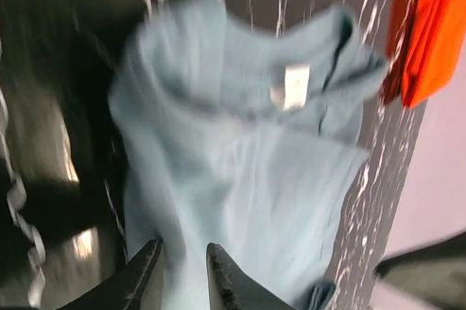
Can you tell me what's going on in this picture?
A rumpled piece of blue-grey fabric lies on a dark surface with pale streaks, with dark gripper parts at the bottom edge and something orange in the upper right corner.
How far do I need to slide sideways to line up with the point at (435, 29) (meters)? A rough figure will do. Return JSON. Count left as positive.
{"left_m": -0.27}
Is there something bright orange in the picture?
Yes, there is.
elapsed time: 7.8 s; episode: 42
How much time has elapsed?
7.8 s
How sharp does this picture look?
The picture looks soft and blurry, especially across the fabric.
